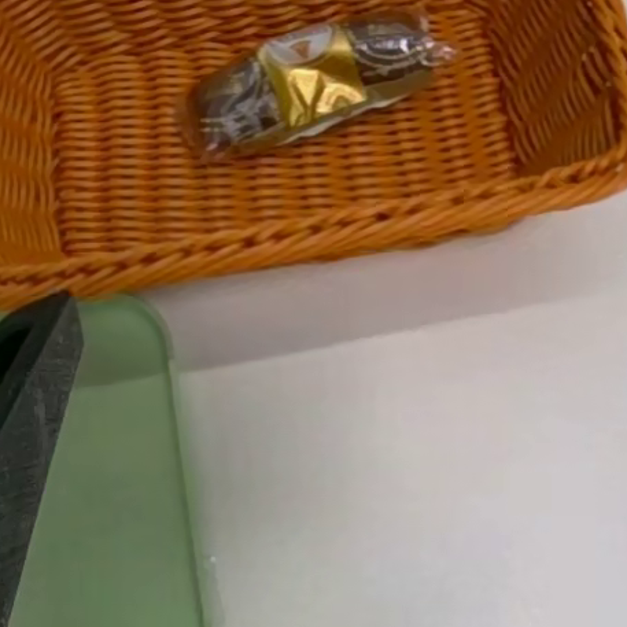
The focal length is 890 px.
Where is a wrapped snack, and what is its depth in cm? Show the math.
Position in the image: (313, 83)
Edge pixels: (194, 120), (436, 39)
Span in pixels = √((436 − 194)² + (120 − 39)²) = 255 px
Actual span ≈ 12.0 cm
Depth = focal length × actual span / span in pixels = 890 × 12.0 / 255 = 41.9 cm
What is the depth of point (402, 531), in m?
0.39
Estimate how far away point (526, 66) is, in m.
0.43
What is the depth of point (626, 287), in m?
0.42
